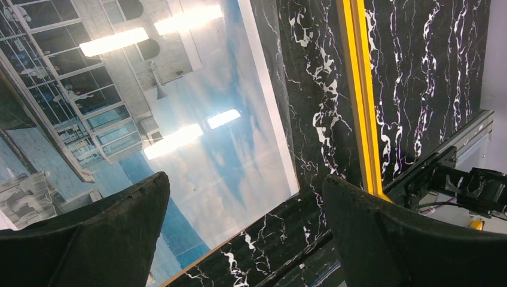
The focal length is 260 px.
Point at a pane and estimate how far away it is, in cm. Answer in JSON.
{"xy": [115, 115], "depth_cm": 23.6}
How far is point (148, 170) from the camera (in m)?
0.264
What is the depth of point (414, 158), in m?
0.542
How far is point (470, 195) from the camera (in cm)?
50.1
